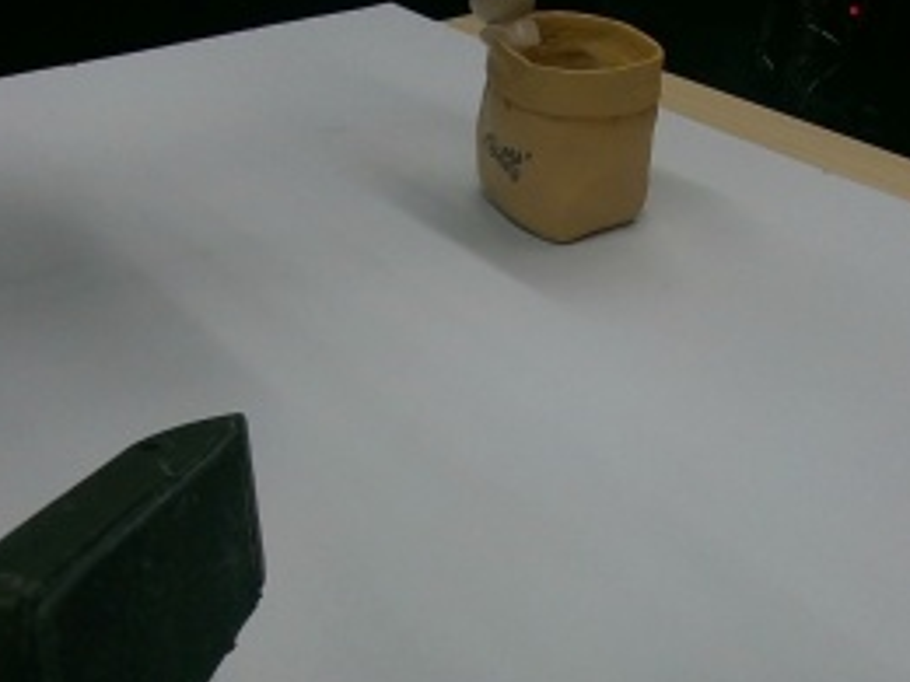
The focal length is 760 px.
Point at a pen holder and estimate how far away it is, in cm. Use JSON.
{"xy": [568, 106], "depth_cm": 29.4}
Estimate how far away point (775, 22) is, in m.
1.550
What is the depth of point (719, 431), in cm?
24.9
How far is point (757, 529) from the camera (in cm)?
21.9
